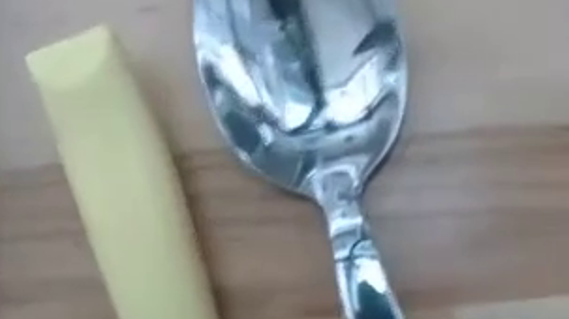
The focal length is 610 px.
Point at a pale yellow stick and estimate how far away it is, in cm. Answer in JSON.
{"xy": [119, 166], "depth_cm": 11.7}
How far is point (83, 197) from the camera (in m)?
0.118
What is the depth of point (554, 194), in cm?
12.2
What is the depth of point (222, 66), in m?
0.120
